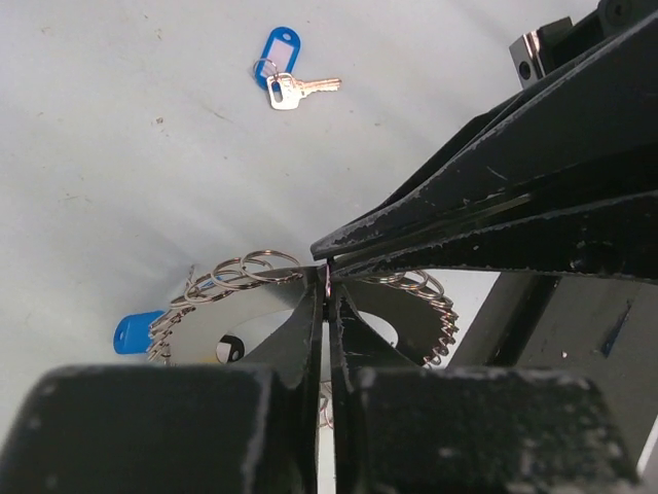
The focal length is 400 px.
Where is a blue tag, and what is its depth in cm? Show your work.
Pixel: (137, 331)
Edges: (126, 354), (142, 313)
Span in pixels = √((142 - 126)² + (354 - 313)²) = 44 px
Actual span ≈ 2.4 cm
Depth = focal length × actual span / span in pixels = 400 × 2.4 / 44 = 21.8 cm
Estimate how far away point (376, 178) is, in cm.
27.9
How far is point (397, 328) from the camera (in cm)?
17.9
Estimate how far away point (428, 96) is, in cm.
29.7
